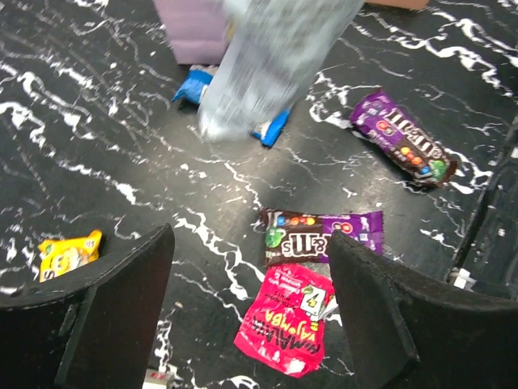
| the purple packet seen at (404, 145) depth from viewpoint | 334mm |
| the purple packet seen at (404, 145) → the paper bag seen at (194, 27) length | 245mm |
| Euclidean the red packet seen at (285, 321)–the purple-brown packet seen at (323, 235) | 94mm |
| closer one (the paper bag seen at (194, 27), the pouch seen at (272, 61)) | the pouch |
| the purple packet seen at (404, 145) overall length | 126mm |
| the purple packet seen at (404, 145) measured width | 46mm |
